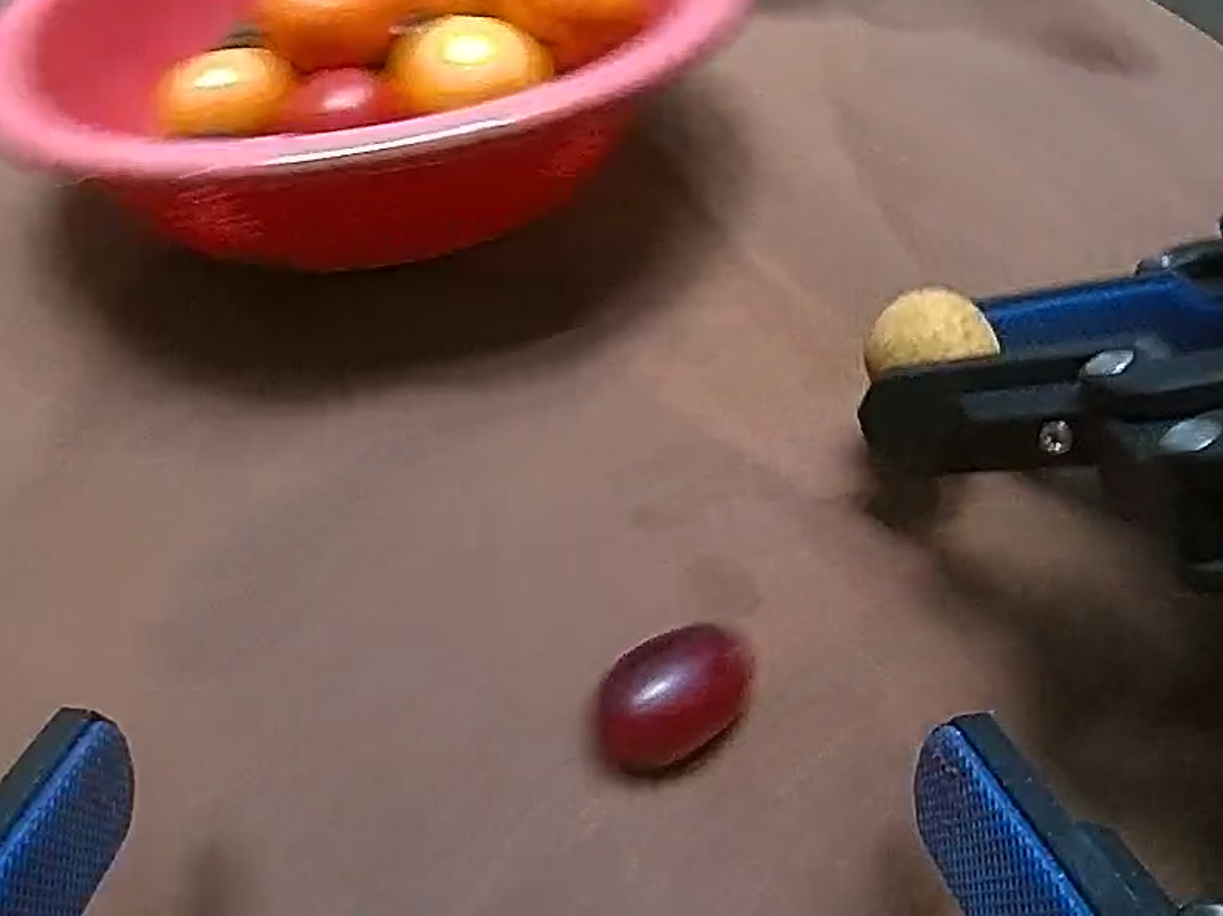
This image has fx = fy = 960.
Query: With the gripper opened to 1 centimetre, will the red grape at (672, 701) fit between the fingers?
Result: Nope.
Query: What is the true 3D distance from the longan at (928, 331) to the red grape at (672, 701)? Answer in a sentence.
Result: That's roughly 8.6 centimetres.
